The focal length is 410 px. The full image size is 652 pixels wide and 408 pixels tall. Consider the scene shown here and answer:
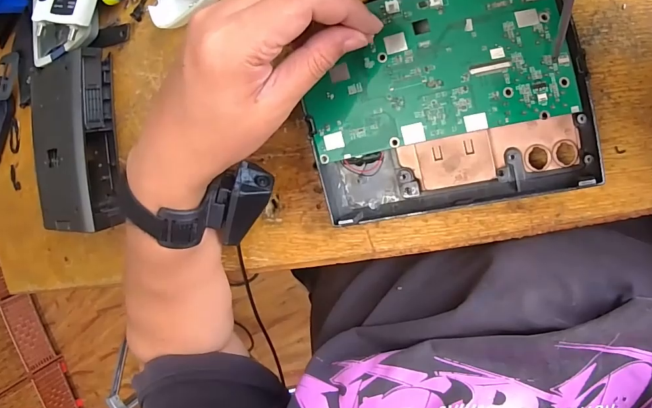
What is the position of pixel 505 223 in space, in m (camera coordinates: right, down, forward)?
(0.124, 0.013, 0.261)

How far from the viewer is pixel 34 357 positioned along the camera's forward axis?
198.8 cm

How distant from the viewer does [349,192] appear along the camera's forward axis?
0.985ft

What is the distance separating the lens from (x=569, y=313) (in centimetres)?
22.6

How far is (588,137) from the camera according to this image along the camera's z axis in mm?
213

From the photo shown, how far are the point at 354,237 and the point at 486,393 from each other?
0.152 m

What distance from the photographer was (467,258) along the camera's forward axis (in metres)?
0.279

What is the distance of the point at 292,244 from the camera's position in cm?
33.6

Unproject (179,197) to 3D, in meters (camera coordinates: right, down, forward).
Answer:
(-0.093, -0.005, 0.245)

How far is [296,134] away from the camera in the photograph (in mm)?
311

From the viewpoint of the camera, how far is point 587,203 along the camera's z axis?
0.234 meters

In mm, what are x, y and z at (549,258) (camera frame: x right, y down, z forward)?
(152, 37, 245)

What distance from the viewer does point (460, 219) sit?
0.275 meters

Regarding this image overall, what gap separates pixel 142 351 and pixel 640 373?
40.2cm

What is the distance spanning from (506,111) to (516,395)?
0.591 feet

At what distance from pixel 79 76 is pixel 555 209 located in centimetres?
44.0
